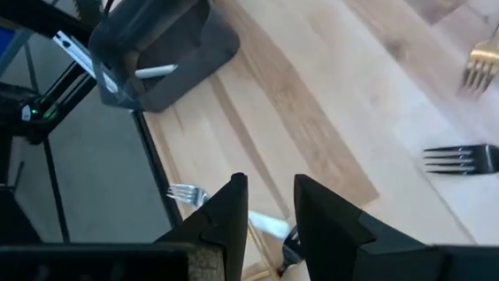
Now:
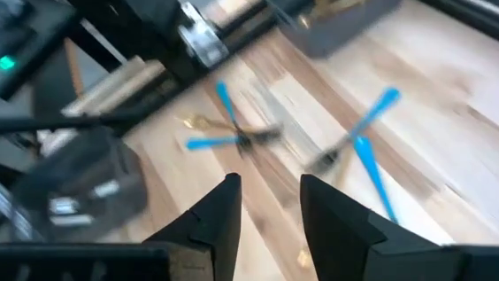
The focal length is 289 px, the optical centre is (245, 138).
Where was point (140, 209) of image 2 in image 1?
[231, 55]
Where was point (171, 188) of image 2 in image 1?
[265, 26]
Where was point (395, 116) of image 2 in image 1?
out of view
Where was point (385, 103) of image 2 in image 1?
out of view
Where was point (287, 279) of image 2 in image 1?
[439, 106]
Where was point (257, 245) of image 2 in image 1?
[392, 72]
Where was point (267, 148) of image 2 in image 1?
out of view
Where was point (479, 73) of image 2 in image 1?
out of view
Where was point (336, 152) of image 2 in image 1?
out of view
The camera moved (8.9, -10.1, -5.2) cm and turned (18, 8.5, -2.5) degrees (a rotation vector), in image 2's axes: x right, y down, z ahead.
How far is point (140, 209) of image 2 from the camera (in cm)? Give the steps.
Match in image 1: (231, 55)
Lens distortion: small
Without the rotation = (231, 55) rotated by (-18, -8.5, 2.5) degrees = (190, 146)
Disparity in y = 146 − 209 = -63 px
Pixels from centre = 146 − 138 = 8 px
Depth = (focal length × move down − pixels from centre × move ahead) ÷ disparity = (289 × (-10.1) − 8 × (-5.2)) ÷ (-63) = (-2918.9 − (-41.6)) ÷ (-63) = -2877.3 ÷ (-63) = 45.7 cm
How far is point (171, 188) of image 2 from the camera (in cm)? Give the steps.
Match in image 1: (265, 26)
Lens distortion: small
Without the rotation = (265, 26) rotated by (-18, -8.5, 2.5) degrees = (224, 122)
Disparity in y = 122 − 188 = -66 px
Pixels from centre = 122 − 138 = -16 px
Depth = (focal length × move down − pixels from centre × move ahead) ÷ disparity = (289 × (-10.1) − (-16) × (-5.2)) ÷ (-66) = (-2918.9 − 83.2) ÷ (-66) = -3002.1 ÷ (-66) = 45.5 cm
